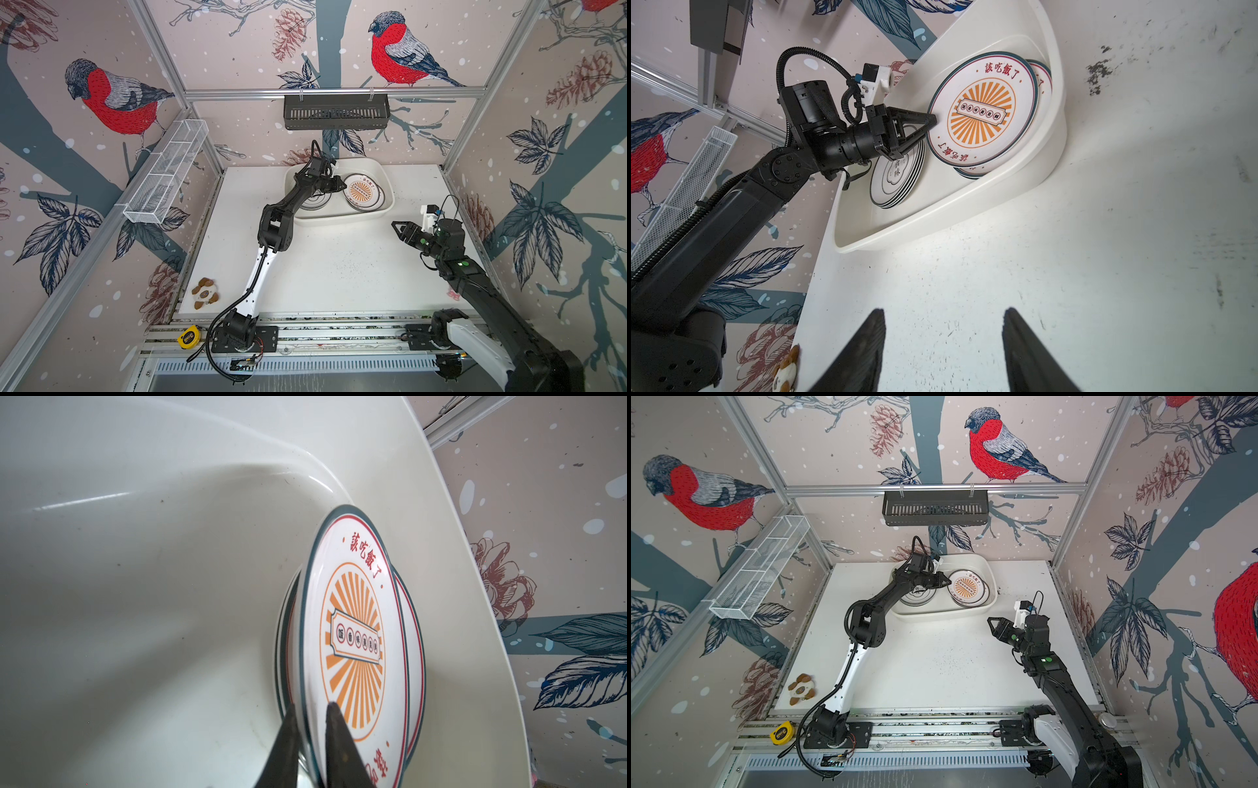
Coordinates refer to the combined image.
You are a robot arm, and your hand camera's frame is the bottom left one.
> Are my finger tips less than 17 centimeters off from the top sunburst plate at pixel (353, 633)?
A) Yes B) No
A) Yes
